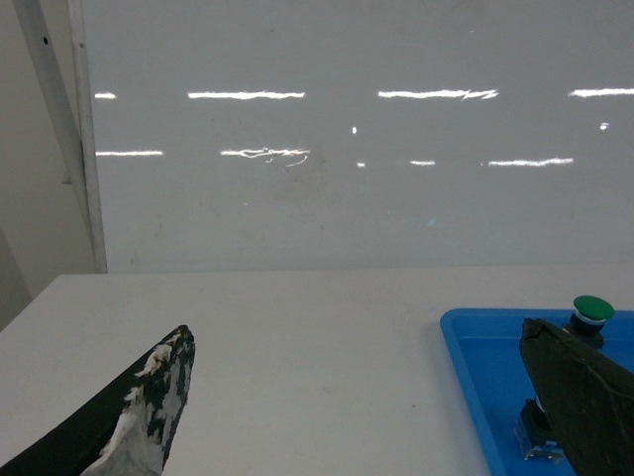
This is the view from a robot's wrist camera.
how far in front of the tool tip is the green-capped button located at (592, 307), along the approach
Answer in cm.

25.0 centimetres

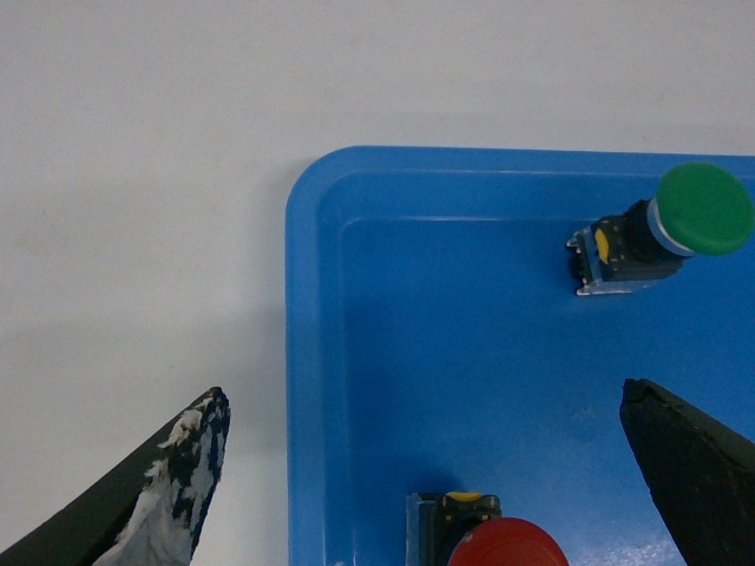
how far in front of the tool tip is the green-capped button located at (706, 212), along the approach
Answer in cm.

9.1 centimetres

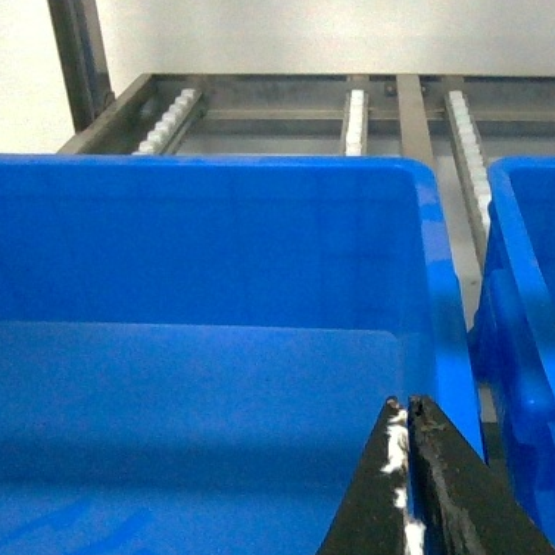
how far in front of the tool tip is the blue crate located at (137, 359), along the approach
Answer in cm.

30.5 centimetres

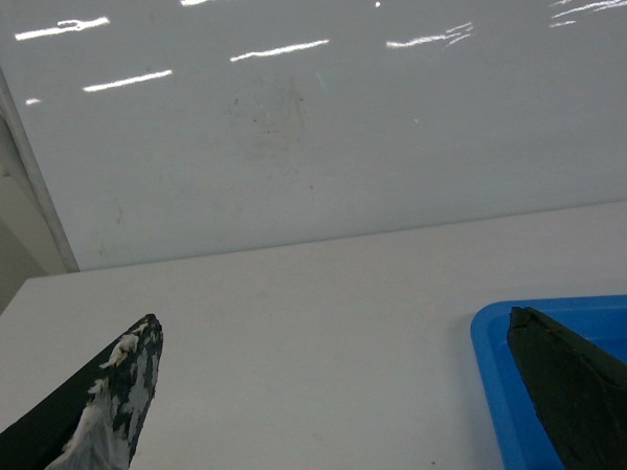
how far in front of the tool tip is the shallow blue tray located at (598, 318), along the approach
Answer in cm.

18.4 centimetres

